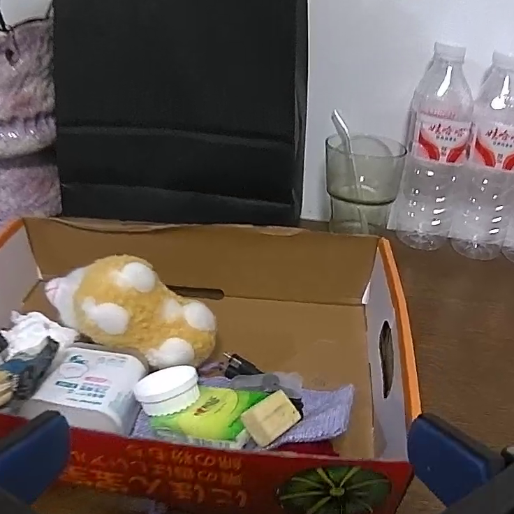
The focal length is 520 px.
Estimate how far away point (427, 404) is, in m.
0.36
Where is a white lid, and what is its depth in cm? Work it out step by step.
Position in the image: (167, 389)
Opposite edges: (138, 401), (197, 382)
Apparent size = √((197 − 138)² + (401 − 382)²) = 62 px
Real size ≈ 3.8 cm
Depth = focal length × real size / apparent size = 520 × 3.8 / 62 = 31.9 cm
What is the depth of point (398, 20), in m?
0.47
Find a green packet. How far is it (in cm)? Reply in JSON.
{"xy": [204, 415], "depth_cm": 29.8}
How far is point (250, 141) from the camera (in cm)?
46.7
